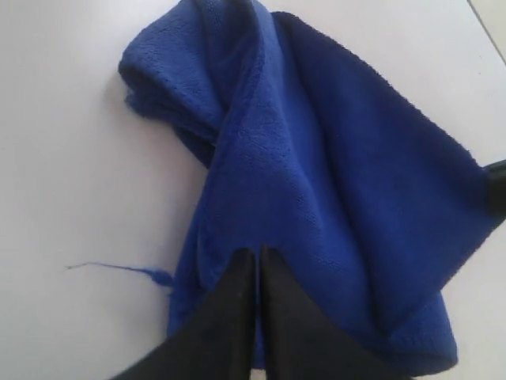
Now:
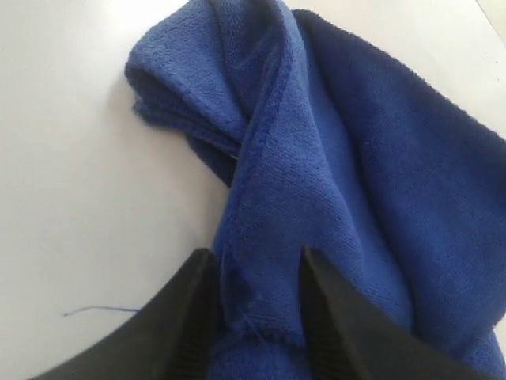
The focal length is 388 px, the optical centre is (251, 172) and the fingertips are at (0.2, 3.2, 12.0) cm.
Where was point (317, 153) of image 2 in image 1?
[284, 143]
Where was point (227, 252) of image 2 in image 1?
[203, 224]
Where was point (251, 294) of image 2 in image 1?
[224, 260]
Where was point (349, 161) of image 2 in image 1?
[319, 150]
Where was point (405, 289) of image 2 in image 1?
[362, 261]
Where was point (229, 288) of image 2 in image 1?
[204, 256]
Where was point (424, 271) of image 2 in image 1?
[379, 246]
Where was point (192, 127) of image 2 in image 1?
[177, 118]
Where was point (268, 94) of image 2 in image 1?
[242, 91]
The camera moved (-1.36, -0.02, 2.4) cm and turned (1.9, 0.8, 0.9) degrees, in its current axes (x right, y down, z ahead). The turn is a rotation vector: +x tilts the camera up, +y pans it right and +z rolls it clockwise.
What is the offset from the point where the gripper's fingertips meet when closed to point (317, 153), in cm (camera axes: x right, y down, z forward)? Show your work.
Same point in image 1: (284, 143)
Lens distortion: small
Corrected for the turn = (284, 143) rotated by (-1.9, -0.8, -0.9) degrees = (278, 155)
Parallax in x = 278 - 317 = -39 px
Pixels from centre = 278 - 251 = 27 px
Depth = (focal length * move right - pixels from centre * move ahead) / parallax = (388 * (-1.36) - 27 * 2.4) / (-39) = (-527.68 - 64.8) / (-39) = -592.48 / (-39) = 15.2 cm
Right of the camera = (x - centre x) * depth / focal length = (317 - 251) * 15.2 / 388 = 2.6 cm
Down from the camera = (y - centre y) * depth / focal length = (153 - 172) * 15.2 / 388 = -0.7 cm
From the fingertips = (right, down, depth) - fingertips = (2.6, -0.7, 15.2) - (0.2, 3.2, 12.0) = (2.4, -3.9, 3.2) cm
Would the fingertips close on that exact spot? no
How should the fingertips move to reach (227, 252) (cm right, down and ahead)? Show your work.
Same point in image 1: (203, 224)
Lens distortion: small
Corrected for the turn = (203, 224) rotated by (-1.9, -0.8, -0.9) degrees = (198, 238)
Parallax in x = 198 - 227 = -29 px
Pixels from centre = 198 - 251 = -53 px
Depth = (focal length * move right - pixels from centre * move ahead) / parallax = (388 * (-1.36) - (-53) * 2.4) / (-29) = (-527.68 - (-127.2)) / (-29) = -400.48 / (-29) = 13.8 cm
Right of the camera = (x - centre x) * depth / focal length = (227 - 251) * 13.8 / 388 = -0.9 cm
Down from the camera = (y - centre y) * depth / focal length = (252 - 172) * 13.8 / 388 = 2.8 cm
From the fingertips = (right, down, depth) - fingertips = (-0.9, 2.8, 13.8) - (0.2, 3.2, 12.0) = (-1.1, -0.4, 1.8) cm
Would the fingertips close on that exact spot? no
